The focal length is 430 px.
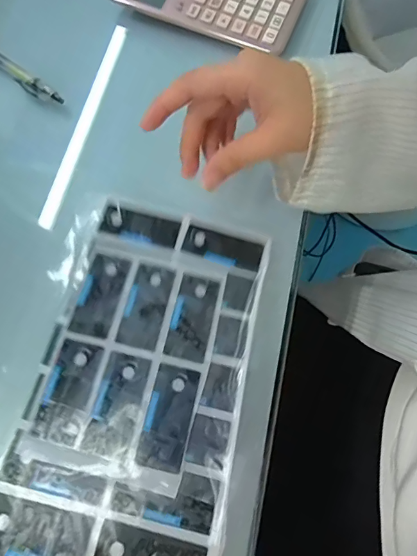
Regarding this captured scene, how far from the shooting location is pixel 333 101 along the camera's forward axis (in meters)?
0.26

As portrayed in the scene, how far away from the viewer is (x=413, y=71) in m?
0.29

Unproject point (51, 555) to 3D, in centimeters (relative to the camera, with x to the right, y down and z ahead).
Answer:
(-8.4, 14.7, 24.7)

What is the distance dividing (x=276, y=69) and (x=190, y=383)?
20.8 cm

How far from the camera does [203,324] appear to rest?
29.9cm

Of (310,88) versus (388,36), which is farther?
(388,36)

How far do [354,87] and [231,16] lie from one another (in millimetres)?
192

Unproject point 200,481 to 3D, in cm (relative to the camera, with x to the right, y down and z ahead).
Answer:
(-0.5, 11.8, 26.7)

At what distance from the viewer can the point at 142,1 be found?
39.4cm

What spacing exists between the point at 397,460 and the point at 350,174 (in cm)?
22.3

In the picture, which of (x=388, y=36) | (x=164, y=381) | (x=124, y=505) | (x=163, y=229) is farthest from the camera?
(x=388, y=36)

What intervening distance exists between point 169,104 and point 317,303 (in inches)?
11.75

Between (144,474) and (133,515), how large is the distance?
0.82 inches

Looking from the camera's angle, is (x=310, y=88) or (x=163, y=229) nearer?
(x=310, y=88)

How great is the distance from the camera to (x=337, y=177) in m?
0.29

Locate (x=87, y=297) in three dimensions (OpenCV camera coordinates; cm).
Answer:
(-8.3, 1.2, 29.8)

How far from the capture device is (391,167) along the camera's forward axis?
11.58 inches

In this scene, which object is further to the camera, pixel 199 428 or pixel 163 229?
pixel 163 229

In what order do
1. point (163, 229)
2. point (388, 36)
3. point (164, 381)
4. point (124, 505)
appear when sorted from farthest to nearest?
point (388, 36)
point (163, 229)
point (164, 381)
point (124, 505)

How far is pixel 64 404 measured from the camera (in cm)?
27.3

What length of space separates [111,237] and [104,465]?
148mm

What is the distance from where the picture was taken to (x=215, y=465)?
0.27 meters

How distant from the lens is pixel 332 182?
0.29m
